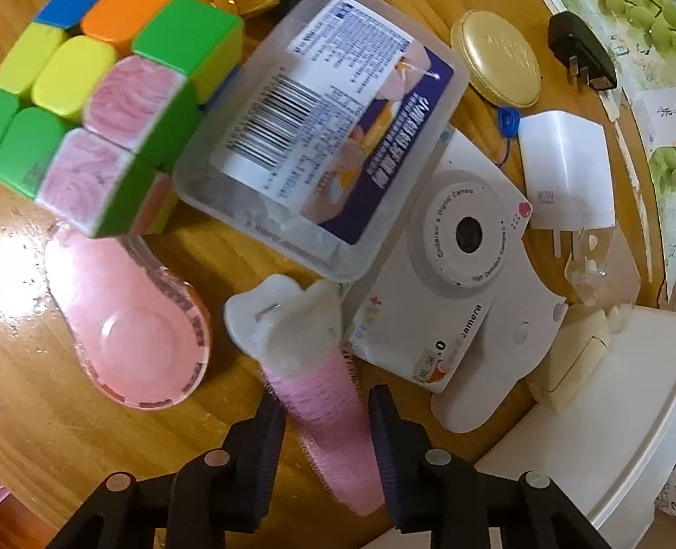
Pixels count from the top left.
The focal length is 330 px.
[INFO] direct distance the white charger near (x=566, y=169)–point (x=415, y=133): 83 mm
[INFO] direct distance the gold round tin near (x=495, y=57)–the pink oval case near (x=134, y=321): 179 mm
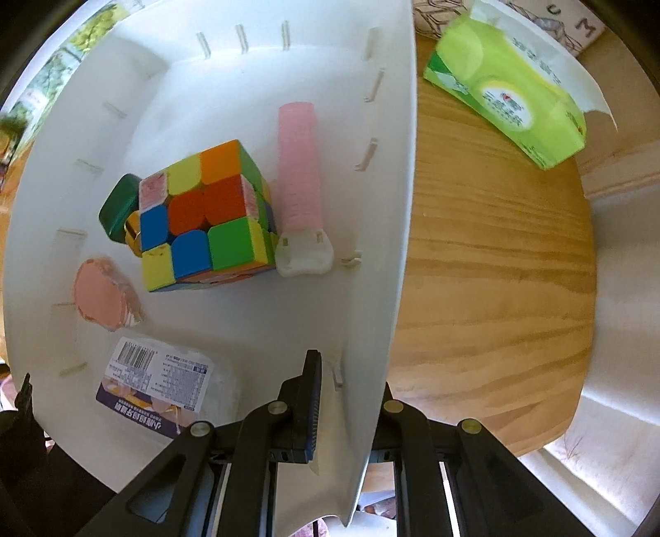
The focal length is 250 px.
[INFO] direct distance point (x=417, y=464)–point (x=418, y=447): 6 mm
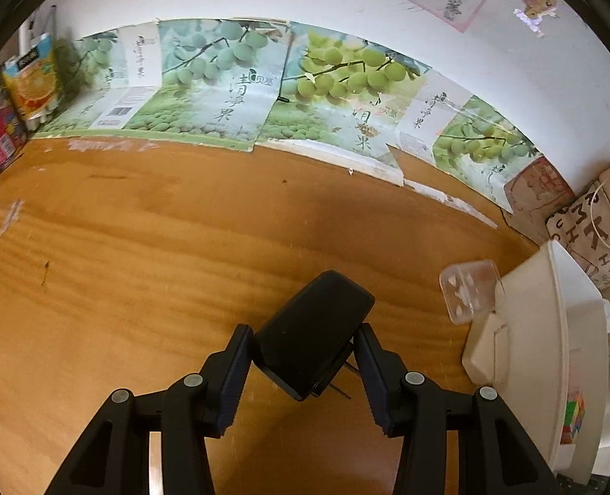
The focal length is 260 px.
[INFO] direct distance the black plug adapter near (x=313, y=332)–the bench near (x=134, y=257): 138 mm
